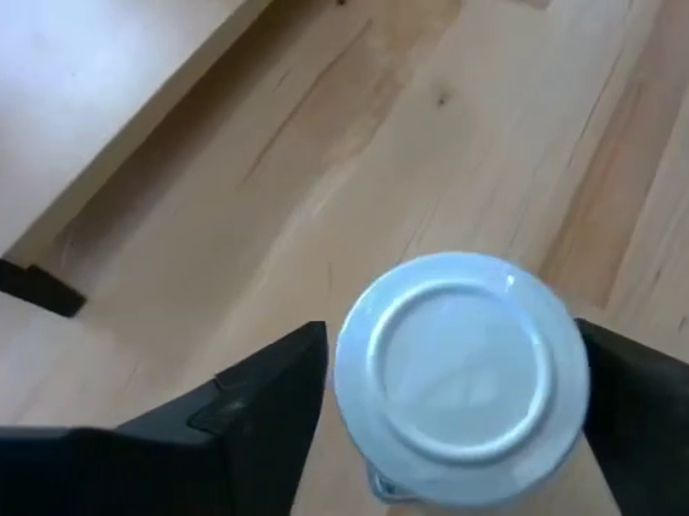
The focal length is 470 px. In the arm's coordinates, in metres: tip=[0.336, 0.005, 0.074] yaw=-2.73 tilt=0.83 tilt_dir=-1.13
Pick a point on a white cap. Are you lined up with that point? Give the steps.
White cap: pixel (461, 376)
Going straight down, the gripper lands at: (439, 343)
Gap right in the image ≈ 0.003 m
Gap up in the image ≈ -0.014 m
Image right, in the arm's axes = (cos(yaw), sin(yaw)) = (cos(-2.73), sin(-2.73)) = (-0.916, -0.400)
Image up, in the arm's axes = (-sin(yaw), cos(yaw)) = (0.400, -0.916)
Move = gap right × image right + gap up × image up = 0.003 × (-0.916, -0.400) + (-0.014) × (0.400, -0.916) = (-0.008, 0.012) m
Goal = tip + move = (0.336, 0.005) + (-0.008, 0.012) = (0.328, 0.017) m
Distance to move = √((-0.008)² + 0.012²) = 0.014 m
Lined up (within 0.02 m)? 0.014 < 0.02, so yes
